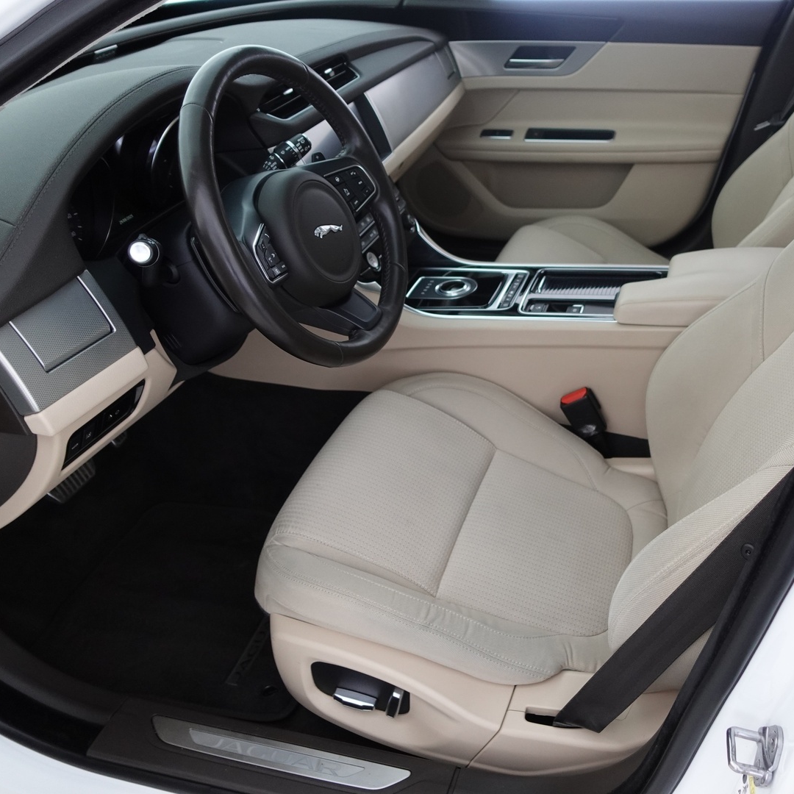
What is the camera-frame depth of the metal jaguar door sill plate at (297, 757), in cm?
91.8
